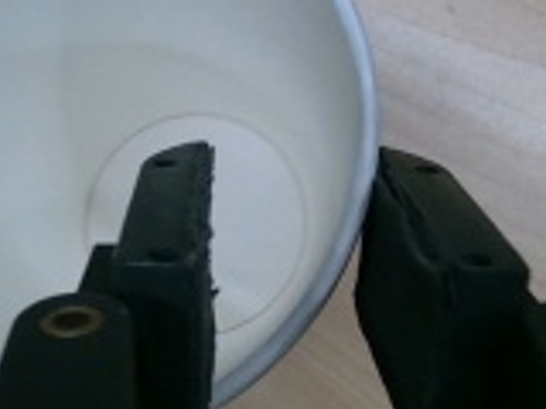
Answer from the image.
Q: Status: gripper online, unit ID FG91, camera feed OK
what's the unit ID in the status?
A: FG91
Q: Estimate how far the surface at (404, 369) lies from the surface at (506, 294) in the physical scene. Reply in plain English.
A: About 0.016m, straight-line.
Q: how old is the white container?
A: Can't tell its age from the photo.
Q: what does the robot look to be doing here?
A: It seems to be gripping, or about to grip, a round container by its rim.
Q: Check whether the distance from the camera to the single cup seen at (69, 117) is below 0.1m.
A: No
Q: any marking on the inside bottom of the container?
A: Yes, there's a thin circular line on the inside bottom.
